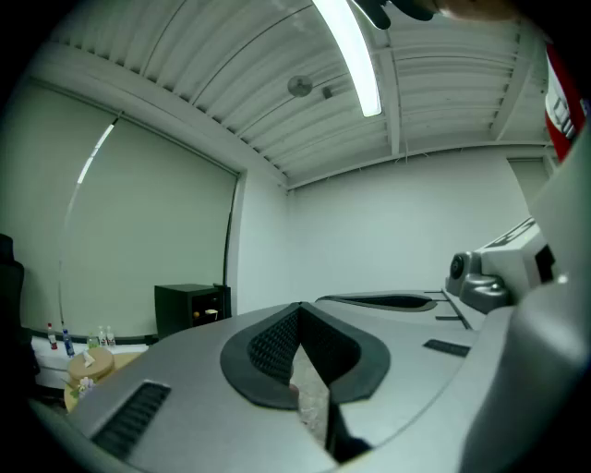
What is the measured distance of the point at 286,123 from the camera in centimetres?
151.5

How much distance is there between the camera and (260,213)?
205.8 centimetres

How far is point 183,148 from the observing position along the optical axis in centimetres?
127.1

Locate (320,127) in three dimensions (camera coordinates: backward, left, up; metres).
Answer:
(-1.571, -0.305, 1.414)

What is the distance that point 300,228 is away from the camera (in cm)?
250.6

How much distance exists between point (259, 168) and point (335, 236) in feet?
5.27

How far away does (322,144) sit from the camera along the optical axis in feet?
6.06

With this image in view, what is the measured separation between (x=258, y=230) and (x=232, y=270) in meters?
0.66

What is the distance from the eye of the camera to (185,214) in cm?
129.9

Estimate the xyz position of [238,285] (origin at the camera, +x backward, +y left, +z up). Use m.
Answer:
(-1.548, 0.707, -0.602)

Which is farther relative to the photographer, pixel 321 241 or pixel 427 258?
pixel 321 241

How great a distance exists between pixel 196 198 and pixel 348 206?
211.9cm

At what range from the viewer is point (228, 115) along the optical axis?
1.33m

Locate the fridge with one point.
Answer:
[191,306]

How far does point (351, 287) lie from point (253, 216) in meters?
1.73

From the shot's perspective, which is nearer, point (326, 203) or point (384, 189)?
point (384, 189)

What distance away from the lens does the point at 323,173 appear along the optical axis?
2235mm

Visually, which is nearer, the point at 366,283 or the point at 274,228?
the point at 366,283
